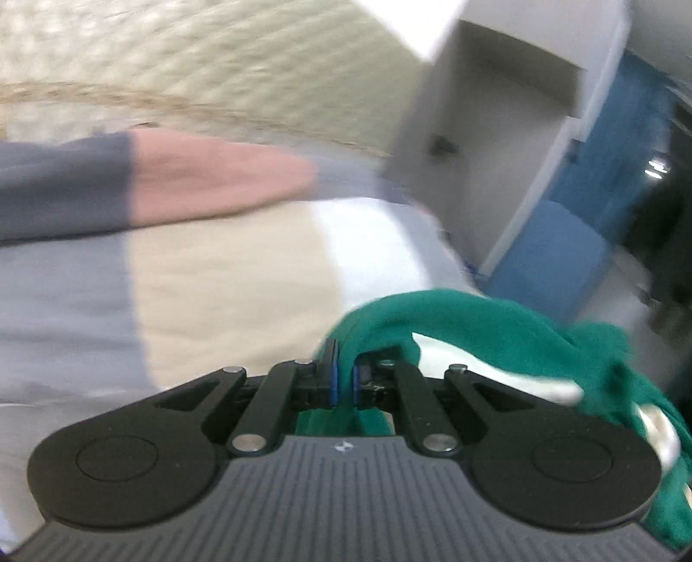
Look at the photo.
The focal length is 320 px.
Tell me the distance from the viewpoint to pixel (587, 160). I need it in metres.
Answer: 1.736 metres
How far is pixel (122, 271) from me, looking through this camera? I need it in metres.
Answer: 0.223 metres
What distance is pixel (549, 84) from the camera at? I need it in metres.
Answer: 0.937 metres
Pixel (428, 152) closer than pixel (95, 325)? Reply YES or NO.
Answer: NO
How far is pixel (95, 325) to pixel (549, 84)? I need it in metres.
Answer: 1.488 metres
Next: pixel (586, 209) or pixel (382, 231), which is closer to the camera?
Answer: pixel (382, 231)
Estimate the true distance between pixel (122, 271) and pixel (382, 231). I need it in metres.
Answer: 0.336 metres
